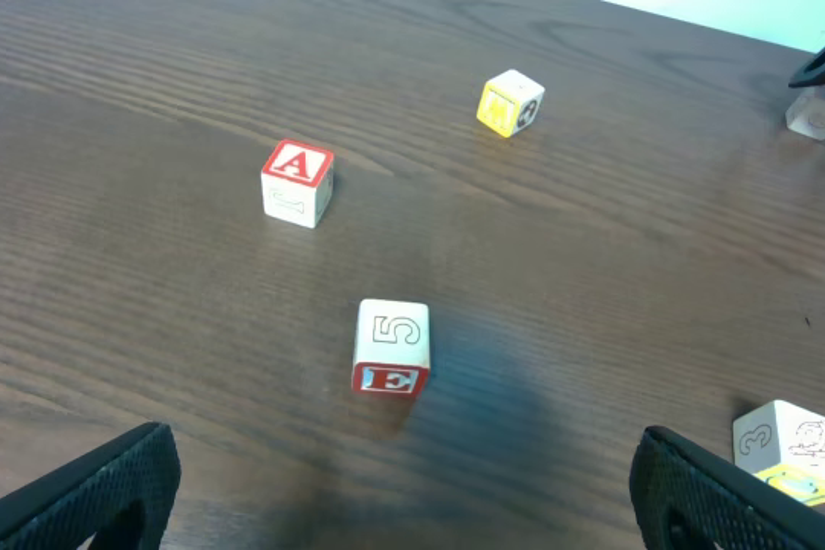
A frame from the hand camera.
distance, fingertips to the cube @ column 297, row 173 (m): 0.185
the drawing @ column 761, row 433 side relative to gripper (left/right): right
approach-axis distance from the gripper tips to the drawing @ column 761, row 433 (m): 0.093
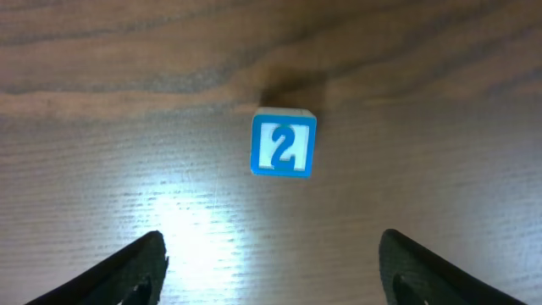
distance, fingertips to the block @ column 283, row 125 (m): 0.057
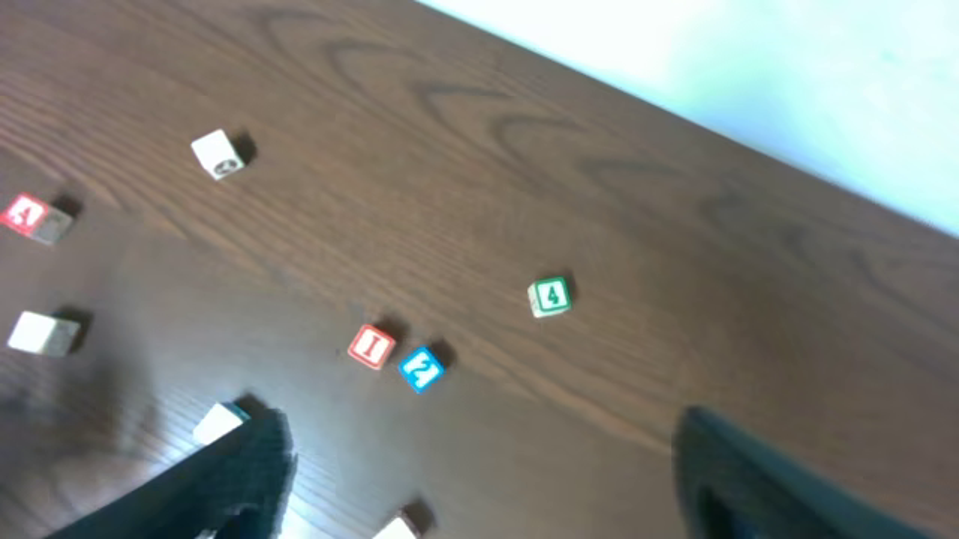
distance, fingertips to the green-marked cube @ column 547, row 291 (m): 0.362
